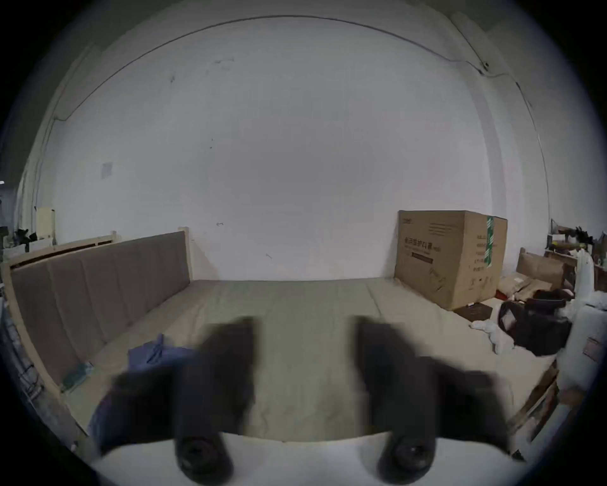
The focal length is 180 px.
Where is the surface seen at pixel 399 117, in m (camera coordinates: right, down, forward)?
(0.736, -0.978, 1.038)

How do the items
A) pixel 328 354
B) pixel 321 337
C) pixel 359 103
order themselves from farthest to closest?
pixel 359 103 > pixel 321 337 > pixel 328 354

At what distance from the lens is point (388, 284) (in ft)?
3.501

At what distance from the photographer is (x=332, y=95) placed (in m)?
1.002

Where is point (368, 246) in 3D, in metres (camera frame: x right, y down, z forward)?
(0.446, 0.020, 1.198)

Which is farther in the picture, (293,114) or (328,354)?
(293,114)

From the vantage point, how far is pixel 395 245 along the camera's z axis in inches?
47.70

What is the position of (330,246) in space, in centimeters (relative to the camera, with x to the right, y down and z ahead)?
(17.9, 1.5, 118.0)

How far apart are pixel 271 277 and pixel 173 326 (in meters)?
0.708

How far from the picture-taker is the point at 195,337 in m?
0.517

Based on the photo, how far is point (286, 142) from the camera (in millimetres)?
1057

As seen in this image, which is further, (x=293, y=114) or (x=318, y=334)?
(x=293, y=114)

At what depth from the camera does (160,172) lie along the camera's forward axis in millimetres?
1019

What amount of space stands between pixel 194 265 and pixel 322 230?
0.944 metres

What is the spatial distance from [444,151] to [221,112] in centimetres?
179.2

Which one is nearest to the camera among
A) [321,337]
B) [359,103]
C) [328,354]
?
[328,354]

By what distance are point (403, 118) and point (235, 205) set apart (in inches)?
56.06

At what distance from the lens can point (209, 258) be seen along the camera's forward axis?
44.89 inches

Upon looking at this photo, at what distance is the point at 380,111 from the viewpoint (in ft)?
3.379

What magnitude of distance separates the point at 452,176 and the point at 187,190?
2.094m

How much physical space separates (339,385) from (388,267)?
103.6 cm

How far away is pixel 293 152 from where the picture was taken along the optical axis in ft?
3.514

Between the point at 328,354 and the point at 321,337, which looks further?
the point at 321,337
